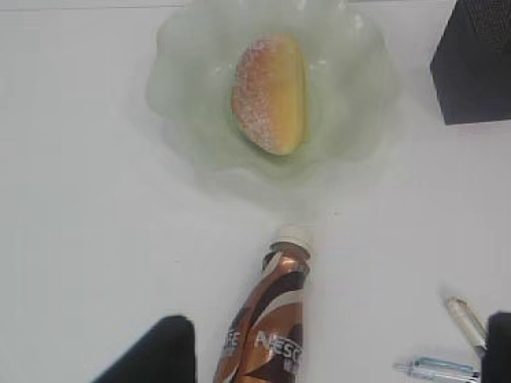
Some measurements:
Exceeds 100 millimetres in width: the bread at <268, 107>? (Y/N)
N.
